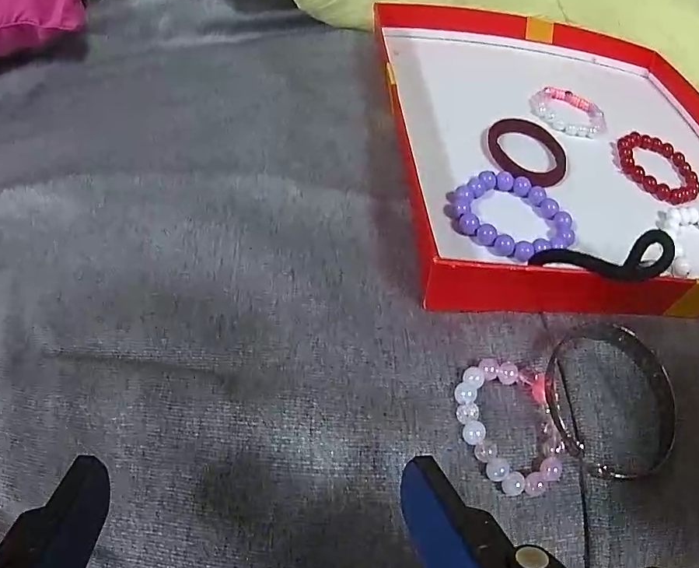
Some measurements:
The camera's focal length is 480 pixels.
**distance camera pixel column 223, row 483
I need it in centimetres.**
13.4 centimetres.

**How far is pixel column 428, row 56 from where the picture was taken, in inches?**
12.6 inches.

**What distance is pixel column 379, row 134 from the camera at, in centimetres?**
26.2 centimetres.

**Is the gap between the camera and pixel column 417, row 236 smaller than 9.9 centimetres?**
No.

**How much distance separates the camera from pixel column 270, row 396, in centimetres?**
15.5 centimetres.

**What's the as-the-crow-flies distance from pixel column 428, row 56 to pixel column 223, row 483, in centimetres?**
31.2 centimetres.

